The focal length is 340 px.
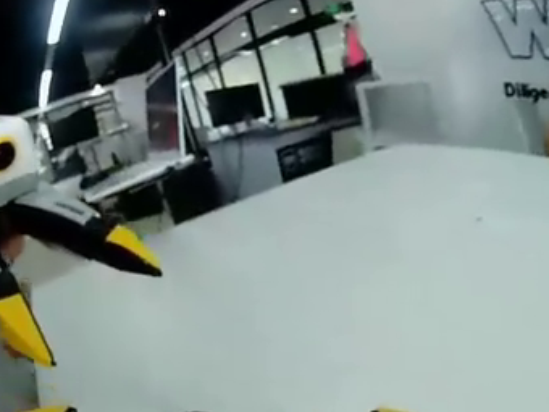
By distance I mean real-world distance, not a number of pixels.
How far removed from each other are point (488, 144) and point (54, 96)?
16.243 feet

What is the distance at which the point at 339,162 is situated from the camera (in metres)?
2.31

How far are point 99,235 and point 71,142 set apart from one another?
3.49 m

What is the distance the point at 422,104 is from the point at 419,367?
1.71 meters

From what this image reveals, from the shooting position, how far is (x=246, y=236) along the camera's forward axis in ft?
1.81

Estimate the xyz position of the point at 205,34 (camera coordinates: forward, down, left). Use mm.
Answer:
(3867, -2181, 777)

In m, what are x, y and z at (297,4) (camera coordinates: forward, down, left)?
(3.139, -2.118, -0.322)

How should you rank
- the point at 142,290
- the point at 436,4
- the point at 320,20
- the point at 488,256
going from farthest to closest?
the point at 320,20, the point at 436,4, the point at 142,290, the point at 488,256

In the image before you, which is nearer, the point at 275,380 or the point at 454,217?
the point at 275,380

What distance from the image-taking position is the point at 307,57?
3.35 meters

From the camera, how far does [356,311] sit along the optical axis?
1.031 feet

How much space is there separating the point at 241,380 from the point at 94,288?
0.32 metres

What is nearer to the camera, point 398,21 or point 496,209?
point 496,209

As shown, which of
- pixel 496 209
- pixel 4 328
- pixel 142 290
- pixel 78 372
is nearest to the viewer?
pixel 4 328

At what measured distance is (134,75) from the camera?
14.076 feet

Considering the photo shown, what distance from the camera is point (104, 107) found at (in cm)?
418.2

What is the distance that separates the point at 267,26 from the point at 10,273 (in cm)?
394.1

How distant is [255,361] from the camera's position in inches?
10.57

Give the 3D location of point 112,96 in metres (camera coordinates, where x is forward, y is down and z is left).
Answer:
(4.230, -1.604, 2.200)

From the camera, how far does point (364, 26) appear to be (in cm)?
213.1

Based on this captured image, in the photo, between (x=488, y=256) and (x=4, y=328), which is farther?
(x=488, y=256)

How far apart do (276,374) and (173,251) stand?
1.134ft

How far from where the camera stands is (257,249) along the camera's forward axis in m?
0.49
